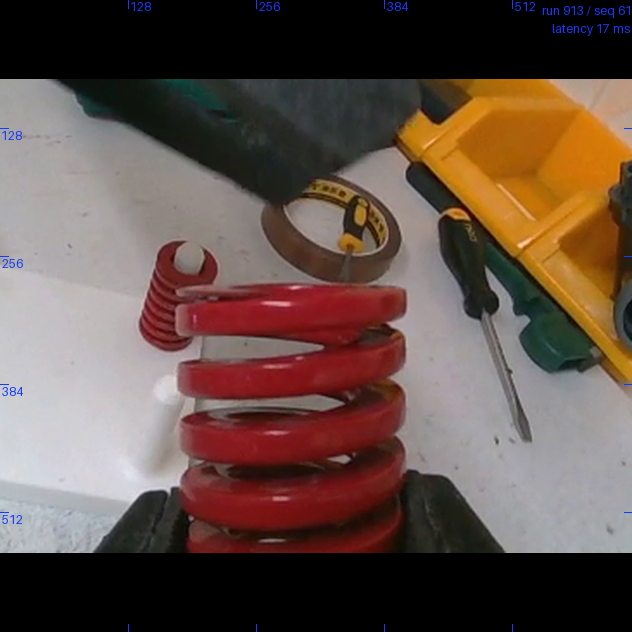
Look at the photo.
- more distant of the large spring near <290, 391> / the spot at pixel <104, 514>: The spot at pixel <104, 514>
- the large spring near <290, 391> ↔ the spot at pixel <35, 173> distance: 37.6 cm
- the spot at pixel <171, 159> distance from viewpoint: 46.7 cm
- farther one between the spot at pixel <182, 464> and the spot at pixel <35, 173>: The spot at pixel <35, 173>
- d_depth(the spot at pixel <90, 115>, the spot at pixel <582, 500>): 6.0 cm
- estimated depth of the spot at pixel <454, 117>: 54.7 cm
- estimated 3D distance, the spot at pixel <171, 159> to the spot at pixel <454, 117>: 23.5 cm
